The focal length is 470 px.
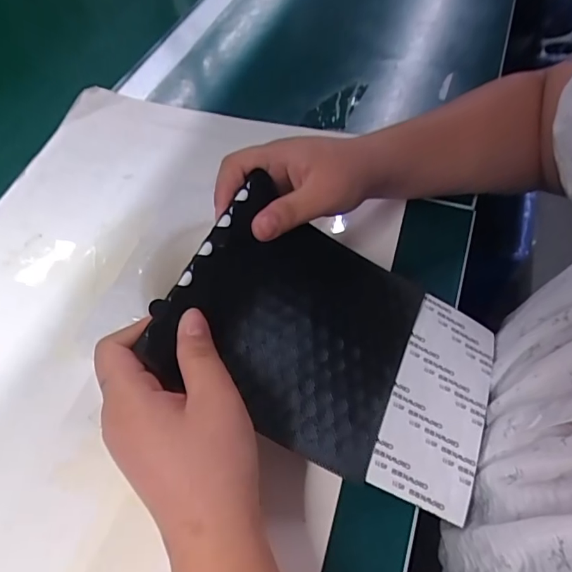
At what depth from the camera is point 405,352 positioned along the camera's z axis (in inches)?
11.78

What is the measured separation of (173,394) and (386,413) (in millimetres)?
130

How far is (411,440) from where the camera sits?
275 millimetres

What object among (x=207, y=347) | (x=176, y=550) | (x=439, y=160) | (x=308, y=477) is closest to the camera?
(x=176, y=550)

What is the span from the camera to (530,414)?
0.839ft

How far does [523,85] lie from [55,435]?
42.2cm

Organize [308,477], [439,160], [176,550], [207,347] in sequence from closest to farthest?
[176,550], [207,347], [308,477], [439,160]

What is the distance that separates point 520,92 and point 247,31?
52.3 cm

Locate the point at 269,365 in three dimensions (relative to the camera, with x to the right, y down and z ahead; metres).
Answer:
(-0.009, 0.045, 0.264)

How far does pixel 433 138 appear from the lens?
1.129 feet

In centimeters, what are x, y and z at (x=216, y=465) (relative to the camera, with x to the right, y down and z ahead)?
(-3.0, 7.8, 20.2)

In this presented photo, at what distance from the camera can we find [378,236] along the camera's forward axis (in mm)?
373

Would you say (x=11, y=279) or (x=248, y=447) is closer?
(x=248, y=447)

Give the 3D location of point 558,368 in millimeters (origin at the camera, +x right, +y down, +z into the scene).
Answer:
(145, 44, 249)

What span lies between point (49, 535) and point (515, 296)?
39.19 inches

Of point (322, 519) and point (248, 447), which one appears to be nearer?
point (248, 447)

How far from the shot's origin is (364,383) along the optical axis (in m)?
0.281

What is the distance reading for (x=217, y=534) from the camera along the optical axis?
0.194 meters

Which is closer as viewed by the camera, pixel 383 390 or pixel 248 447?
pixel 248 447

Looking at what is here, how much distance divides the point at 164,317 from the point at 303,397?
90mm

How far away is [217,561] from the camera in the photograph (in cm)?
19.1

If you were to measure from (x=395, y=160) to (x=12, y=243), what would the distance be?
1.021ft

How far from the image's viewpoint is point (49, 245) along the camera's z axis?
0.383 metres
